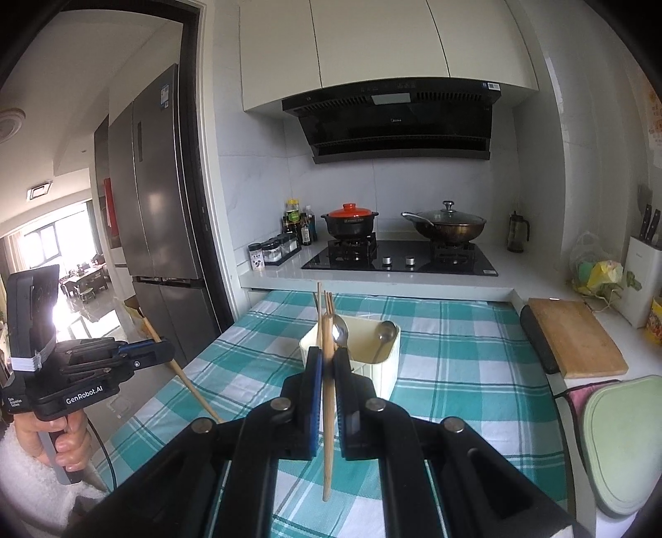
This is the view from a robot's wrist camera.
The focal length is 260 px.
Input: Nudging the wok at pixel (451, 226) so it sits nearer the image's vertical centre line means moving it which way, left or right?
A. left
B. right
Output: A. left
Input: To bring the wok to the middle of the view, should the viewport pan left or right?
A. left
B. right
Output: B. right
